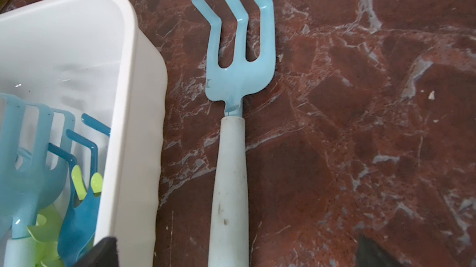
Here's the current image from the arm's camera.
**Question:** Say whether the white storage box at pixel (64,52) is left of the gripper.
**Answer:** yes

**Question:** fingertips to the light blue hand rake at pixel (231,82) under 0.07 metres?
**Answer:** no

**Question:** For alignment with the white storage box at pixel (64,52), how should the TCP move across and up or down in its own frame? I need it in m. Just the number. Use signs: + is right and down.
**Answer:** (-0.166, -0.025)

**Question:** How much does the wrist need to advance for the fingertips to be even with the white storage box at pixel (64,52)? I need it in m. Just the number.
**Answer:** 0.172

